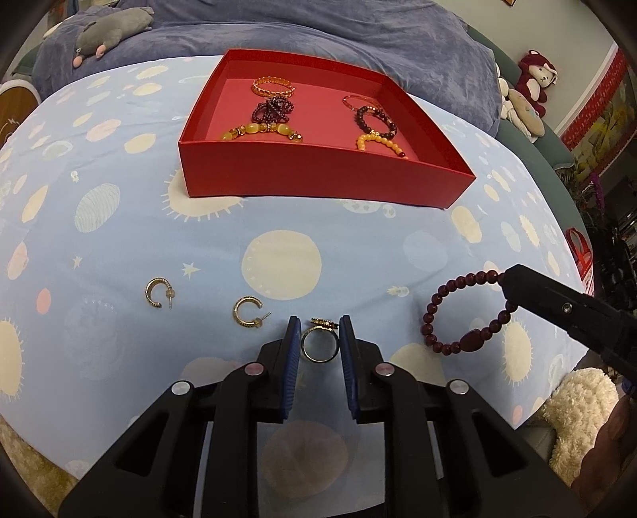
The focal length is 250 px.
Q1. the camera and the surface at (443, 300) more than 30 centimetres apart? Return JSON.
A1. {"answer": false}

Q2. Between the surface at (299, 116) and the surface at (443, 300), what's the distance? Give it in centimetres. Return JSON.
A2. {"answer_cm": 23.3}

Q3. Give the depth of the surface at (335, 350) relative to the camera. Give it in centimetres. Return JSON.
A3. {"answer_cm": 13.4}

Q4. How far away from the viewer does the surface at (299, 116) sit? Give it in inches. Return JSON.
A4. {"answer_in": 9.4}

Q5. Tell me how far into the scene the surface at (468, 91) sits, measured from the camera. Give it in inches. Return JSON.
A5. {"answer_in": 32.5}

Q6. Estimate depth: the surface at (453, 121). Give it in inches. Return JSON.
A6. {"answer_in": 16.4}

